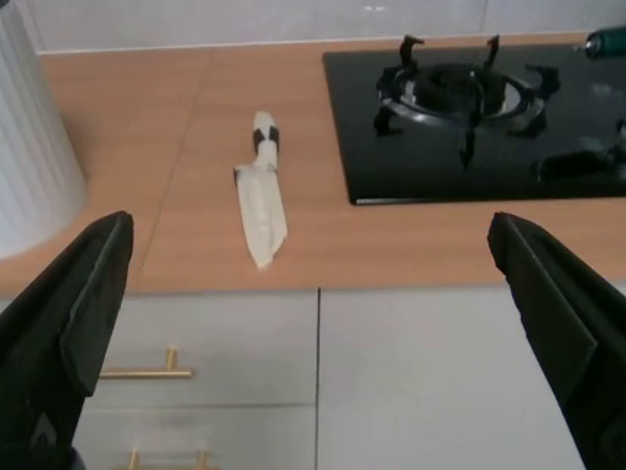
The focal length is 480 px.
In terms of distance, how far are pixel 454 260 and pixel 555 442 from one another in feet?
1.479

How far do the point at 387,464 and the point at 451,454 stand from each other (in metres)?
0.098

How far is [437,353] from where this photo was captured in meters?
0.504

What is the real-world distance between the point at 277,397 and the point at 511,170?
1.191 ft

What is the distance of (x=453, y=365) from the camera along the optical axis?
1.720 ft

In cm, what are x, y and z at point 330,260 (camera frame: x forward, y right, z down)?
(40.9, 1.4, 2.2)

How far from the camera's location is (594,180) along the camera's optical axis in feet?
1.631

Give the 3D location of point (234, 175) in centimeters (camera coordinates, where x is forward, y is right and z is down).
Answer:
(49.6, -8.4, -6.2)

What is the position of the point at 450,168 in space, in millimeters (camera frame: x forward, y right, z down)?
(511, 143, -70)

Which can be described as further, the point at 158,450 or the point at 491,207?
the point at 158,450

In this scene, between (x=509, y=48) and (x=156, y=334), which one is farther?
(x=509, y=48)

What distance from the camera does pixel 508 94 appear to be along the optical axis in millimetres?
628

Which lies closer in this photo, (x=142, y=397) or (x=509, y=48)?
(x=142, y=397)

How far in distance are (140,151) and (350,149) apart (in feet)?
0.802

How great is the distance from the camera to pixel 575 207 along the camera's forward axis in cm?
46.6

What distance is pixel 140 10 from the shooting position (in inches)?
30.80

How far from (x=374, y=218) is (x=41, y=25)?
2.371 feet

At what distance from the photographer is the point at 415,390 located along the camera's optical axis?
564 mm

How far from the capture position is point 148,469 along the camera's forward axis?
666 millimetres

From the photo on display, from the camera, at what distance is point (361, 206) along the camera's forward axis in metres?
0.464

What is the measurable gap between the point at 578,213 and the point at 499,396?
0.254 m
